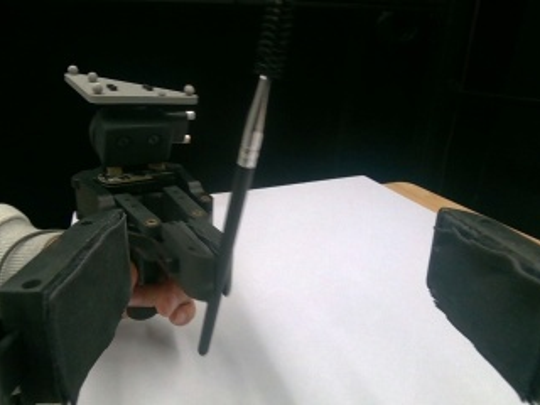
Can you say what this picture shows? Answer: A hand-held black gripper holds a thin black spiral brush above a white surface, with another pair of dark gripper fingers in the foreground.
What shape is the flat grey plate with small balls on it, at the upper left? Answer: It looks roughly triangular.
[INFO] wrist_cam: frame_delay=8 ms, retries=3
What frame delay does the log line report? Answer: 8 ms
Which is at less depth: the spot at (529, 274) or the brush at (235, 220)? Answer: the spot at (529, 274)
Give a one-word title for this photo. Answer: Handover
